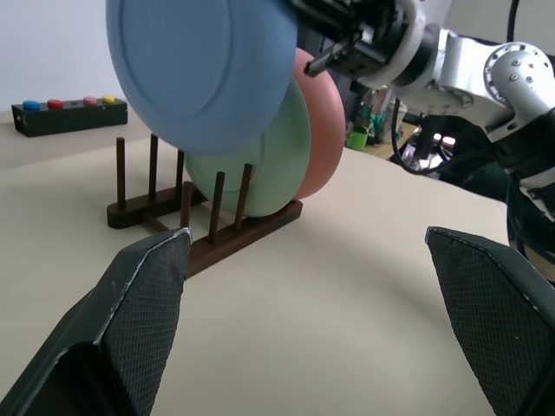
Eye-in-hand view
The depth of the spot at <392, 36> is 9.1 in.
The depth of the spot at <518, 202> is 12.1 in.
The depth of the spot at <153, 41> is 10.1 in.
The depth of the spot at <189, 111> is 10.3 in.
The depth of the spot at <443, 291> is 3.6 in.
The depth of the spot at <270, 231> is 15.5 in.
